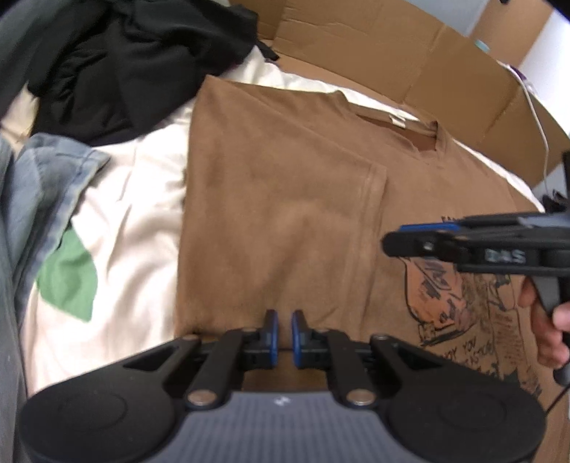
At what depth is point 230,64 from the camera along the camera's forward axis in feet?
0.800

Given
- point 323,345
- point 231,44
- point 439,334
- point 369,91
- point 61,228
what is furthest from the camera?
point 369,91

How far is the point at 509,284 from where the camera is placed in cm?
23.2

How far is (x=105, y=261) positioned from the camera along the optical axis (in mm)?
129

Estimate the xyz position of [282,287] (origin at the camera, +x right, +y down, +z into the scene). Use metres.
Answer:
(-0.001, 0.035, 0.165)

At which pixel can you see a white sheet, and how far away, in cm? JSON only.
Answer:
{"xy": [139, 201], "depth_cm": 15.5}

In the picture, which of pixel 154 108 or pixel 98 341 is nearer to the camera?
pixel 98 341

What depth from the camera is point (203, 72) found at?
0.722 feet

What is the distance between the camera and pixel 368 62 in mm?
436

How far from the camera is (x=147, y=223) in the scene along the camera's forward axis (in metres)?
0.148

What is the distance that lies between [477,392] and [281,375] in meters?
0.110

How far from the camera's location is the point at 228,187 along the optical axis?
186 millimetres

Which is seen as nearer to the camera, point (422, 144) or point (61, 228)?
point (61, 228)

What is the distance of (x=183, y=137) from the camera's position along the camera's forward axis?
20.1 cm

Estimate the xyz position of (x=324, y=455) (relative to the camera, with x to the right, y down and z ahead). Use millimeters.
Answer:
(8, 41, 36)

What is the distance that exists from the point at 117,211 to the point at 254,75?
0.229 m

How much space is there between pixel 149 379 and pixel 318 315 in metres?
0.119

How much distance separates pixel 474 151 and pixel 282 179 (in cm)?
45.1

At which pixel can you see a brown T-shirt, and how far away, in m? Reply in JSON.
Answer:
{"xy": [284, 201], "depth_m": 0.199}
